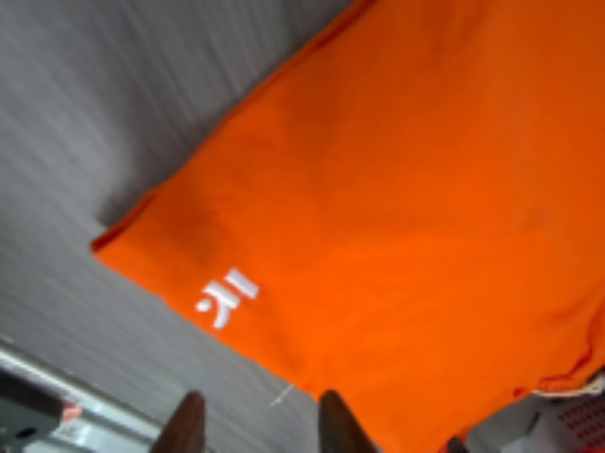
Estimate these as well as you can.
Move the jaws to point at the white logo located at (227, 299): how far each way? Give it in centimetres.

Move 1.2 centimeters to the left and 0.1 centimeters up.

